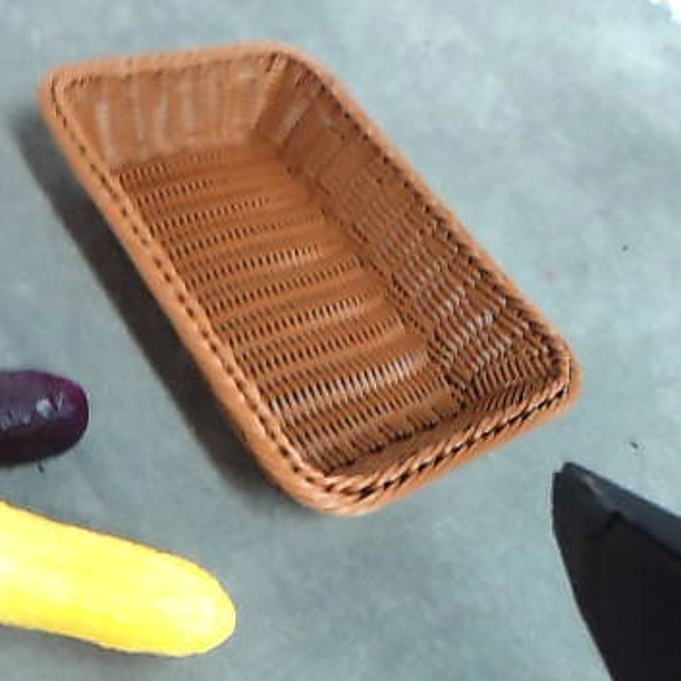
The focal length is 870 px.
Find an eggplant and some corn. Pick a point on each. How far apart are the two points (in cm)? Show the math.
Eggplant: at (0, 415), depth ≈ 37.1 cm
Corn: at (29, 570), depth ≈ 33.0 cm
Difference across the image ≈ 5.8 cm
Depth difference = 37.1 - 33.0 = 4.1 cm
Straight-line distance = √(difference across the image² + depth difference²) = √(5.8² + 4.1²) = 7.1 cm
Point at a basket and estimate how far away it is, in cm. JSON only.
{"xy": [359, 338], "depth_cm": 50.4}
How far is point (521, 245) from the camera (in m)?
0.62
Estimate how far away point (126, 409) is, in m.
0.43
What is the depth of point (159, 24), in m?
0.65
